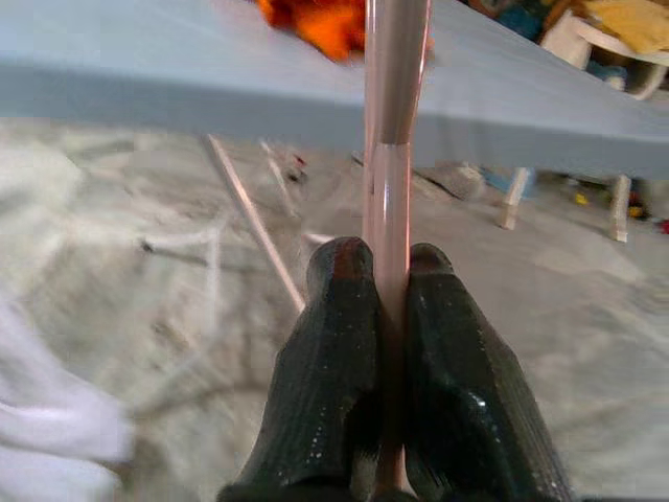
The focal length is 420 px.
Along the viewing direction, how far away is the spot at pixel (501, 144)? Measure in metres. 0.38
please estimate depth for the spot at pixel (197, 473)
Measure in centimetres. 79
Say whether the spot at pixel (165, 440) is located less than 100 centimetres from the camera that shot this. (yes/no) Yes
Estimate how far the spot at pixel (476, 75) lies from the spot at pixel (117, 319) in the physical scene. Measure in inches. 36
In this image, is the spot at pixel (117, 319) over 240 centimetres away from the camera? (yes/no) No
